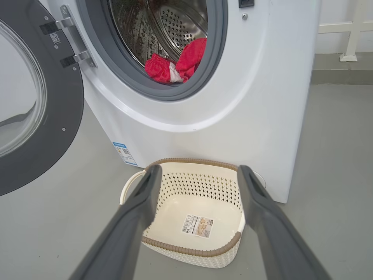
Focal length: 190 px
- measured depth of the rail at [352, 31]: 79.5 cm.
- the point at [79, 56] depth: 45.6 cm.
- measured distance the basket at [190, 160] to the rail at [352, 31]: 94.5 cm.
- the point at [155, 153] z distance from camera: 60.1 cm.
- camera depth of the basket at [190, 160]: 51.8 cm.
- the point at [79, 55] depth estimate: 45.5 cm.
- the point at [369, 30] vs the point at [173, 102] nearer: The point at [173, 102].
